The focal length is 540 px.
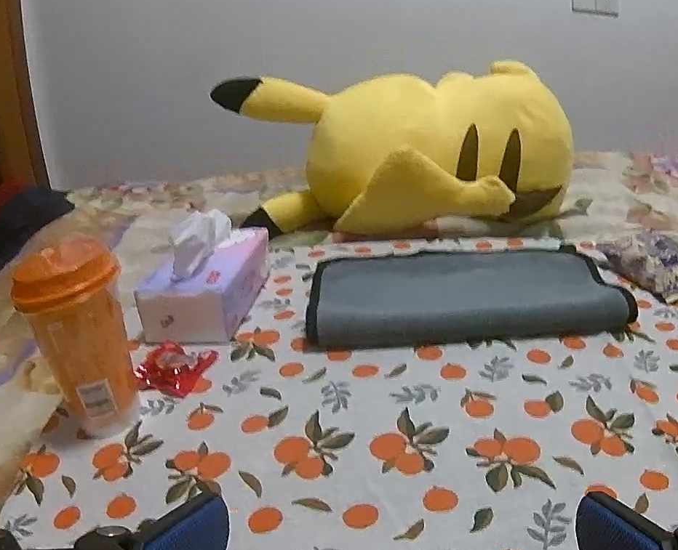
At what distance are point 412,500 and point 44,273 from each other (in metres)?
0.281

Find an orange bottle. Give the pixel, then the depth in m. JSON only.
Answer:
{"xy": [73, 333], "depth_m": 0.339}

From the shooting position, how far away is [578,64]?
5.349 feet

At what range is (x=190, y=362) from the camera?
1.456 ft

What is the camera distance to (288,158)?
185.1 centimetres

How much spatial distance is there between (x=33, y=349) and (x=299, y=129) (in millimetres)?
1401

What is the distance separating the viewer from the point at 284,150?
6.017 ft

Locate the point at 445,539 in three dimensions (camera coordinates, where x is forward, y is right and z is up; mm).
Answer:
(266, 57, -143)

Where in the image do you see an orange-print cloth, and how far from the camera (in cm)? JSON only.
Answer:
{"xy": [437, 450], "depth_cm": 33.7}

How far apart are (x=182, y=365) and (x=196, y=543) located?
0.335m

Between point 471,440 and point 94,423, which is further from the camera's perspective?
point 94,423

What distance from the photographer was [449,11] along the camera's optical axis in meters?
1.602

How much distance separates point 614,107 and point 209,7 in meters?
1.415

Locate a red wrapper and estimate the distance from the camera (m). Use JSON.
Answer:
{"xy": [176, 366], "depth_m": 0.436}

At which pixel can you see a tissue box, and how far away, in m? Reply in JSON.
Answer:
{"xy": [204, 290], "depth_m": 0.470}

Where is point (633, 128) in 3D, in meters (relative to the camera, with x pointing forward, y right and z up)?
(1.700, 1.025, 0.570)

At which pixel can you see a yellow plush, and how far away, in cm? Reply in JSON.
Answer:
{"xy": [437, 152], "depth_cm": 72.1}

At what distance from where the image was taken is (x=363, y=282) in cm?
55.5

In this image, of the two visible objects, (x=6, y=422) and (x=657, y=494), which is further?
(x=6, y=422)

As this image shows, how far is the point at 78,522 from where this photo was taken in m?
0.297

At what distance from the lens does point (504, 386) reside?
1.285 feet

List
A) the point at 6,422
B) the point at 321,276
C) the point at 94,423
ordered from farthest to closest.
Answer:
the point at 321,276 → the point at 6,422 → the point at 94,423
